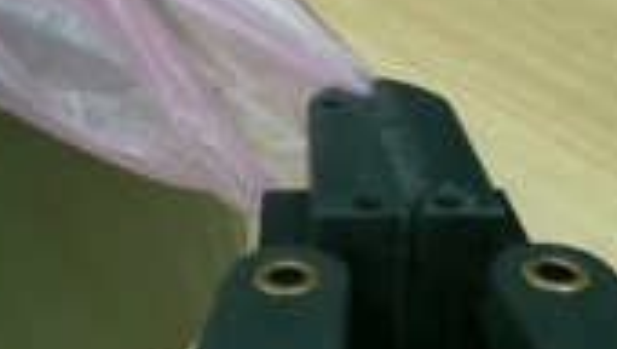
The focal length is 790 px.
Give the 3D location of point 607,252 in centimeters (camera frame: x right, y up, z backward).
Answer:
(12.1, -3.1, -32.4)

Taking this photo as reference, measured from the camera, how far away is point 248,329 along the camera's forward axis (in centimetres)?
6.5

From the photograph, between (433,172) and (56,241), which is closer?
(433,172)

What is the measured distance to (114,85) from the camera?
0.137 m

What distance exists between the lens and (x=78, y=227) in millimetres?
233

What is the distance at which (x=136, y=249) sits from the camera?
0.255m

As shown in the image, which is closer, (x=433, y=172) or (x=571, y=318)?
(x=571, y=318)

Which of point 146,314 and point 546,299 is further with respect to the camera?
point 146,314

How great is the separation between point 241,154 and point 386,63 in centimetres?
29.8

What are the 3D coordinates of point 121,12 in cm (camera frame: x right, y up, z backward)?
(-3.2, 2.8, -13.5)

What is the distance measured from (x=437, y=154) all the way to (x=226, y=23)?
49 mm

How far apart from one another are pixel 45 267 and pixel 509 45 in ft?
0.901

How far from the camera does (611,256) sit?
1.056ft

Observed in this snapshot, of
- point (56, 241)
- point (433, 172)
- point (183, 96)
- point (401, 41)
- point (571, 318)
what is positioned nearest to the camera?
point (571, 318)

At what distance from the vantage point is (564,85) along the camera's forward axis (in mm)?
389

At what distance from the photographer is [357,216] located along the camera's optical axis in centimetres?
8.0

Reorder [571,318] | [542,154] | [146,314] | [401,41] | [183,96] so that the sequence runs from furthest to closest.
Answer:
1. [401,41]
2. [542,154]
3. [146,314]
4. [183,96]
5. [571,318]

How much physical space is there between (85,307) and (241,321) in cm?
20.3

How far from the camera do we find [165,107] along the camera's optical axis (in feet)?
0.445

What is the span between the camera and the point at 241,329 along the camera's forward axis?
6.5 centimetres

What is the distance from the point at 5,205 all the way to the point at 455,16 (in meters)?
0.295

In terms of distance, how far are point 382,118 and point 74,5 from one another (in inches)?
2.54

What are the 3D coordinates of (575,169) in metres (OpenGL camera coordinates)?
(0.119, 0.003, -0.354)
